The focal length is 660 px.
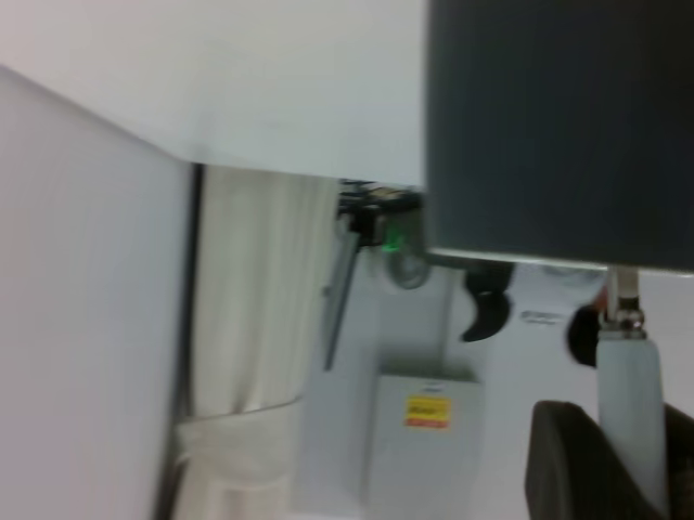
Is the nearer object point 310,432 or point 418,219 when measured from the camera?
point 418,219

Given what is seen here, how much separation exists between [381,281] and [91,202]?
299.4 centimetres

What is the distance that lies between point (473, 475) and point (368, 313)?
41.45 inches

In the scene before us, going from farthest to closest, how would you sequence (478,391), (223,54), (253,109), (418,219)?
(478,391)
(418,219)
(253,109)
(223,54)

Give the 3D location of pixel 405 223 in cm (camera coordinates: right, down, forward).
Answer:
(21.5, -14.3, 223.3)

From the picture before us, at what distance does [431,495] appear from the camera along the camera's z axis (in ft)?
11.990

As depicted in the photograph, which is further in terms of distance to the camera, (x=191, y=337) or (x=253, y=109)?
(x=191, y=337)

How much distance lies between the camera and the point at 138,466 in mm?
833

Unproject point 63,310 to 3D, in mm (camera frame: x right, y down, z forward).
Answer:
(-237, 38, 566)

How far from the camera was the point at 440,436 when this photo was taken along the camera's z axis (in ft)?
11.975

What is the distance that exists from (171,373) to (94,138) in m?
0.426

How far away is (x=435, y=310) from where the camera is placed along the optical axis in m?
3.650

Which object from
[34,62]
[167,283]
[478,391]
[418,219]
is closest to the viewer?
[34,62]

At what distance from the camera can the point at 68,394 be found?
60.4cm

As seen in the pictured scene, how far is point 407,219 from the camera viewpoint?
216.4 centimetres

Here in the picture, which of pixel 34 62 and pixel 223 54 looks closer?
pixel 223 54

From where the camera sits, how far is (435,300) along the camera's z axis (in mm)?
3648

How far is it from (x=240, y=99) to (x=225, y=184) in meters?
0.476

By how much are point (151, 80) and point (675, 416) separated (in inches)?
14.18

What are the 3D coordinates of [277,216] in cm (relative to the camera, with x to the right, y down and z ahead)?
(-8.9, -6.8, 90.4)

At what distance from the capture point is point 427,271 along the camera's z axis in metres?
3.483

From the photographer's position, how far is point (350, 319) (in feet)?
12.018

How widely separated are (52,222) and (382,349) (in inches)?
126.51
